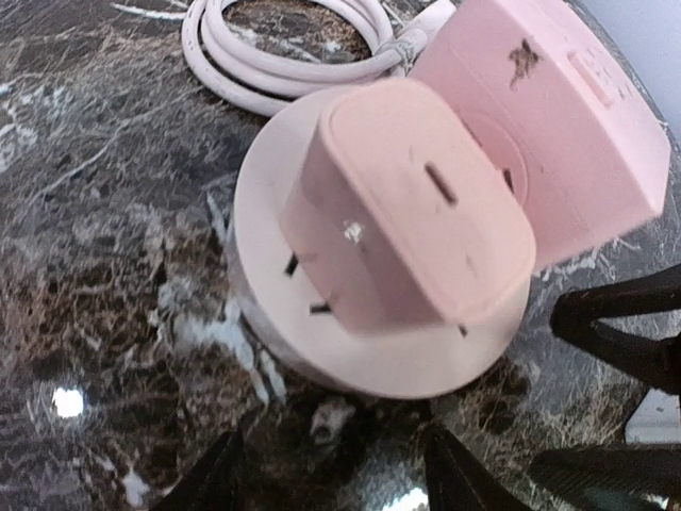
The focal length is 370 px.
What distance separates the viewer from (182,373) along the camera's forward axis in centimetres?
9.9

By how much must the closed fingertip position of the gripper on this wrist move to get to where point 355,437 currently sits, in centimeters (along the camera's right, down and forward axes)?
(0.5, 0.4, 1.7)

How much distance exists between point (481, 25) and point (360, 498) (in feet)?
0.44

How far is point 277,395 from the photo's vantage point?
0.11m

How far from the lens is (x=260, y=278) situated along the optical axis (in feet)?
0.28

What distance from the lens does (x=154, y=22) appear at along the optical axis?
13.2 cm

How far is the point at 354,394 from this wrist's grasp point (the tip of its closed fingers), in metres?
0.02

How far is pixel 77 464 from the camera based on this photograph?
0.08m

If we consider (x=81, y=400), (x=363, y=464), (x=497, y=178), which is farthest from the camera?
(x=363, y=464)

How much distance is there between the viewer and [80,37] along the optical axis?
11.8 centimetres

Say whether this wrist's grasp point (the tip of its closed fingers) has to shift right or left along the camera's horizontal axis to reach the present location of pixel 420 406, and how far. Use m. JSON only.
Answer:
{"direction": "right", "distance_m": 0.029}

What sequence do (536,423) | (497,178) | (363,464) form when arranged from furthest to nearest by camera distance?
1. (536,423)
2. (363,464)
3. (497,178)

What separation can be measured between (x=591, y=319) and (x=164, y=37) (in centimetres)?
20.3

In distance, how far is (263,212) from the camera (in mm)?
91

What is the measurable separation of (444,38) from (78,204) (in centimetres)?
11.9

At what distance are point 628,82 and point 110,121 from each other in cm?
17.0

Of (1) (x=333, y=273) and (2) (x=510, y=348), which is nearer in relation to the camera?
(1) (x=333, y=273)

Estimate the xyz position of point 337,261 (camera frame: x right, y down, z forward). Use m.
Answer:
(0.001, 0.001, 0.070)

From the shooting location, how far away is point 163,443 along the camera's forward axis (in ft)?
0.30

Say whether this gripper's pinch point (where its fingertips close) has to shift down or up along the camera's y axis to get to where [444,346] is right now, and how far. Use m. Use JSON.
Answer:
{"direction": "up", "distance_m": 0.029}

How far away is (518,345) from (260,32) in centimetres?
18.3

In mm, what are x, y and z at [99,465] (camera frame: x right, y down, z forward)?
(-69, 62, 82)

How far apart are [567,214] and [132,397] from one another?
0.12 metres

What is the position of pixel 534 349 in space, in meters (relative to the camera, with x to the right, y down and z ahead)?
(0.090, 0.041, 0.142)

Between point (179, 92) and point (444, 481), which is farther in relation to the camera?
point (179, 92)

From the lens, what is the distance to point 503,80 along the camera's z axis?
0.200 feet

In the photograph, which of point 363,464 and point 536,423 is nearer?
point 363,464
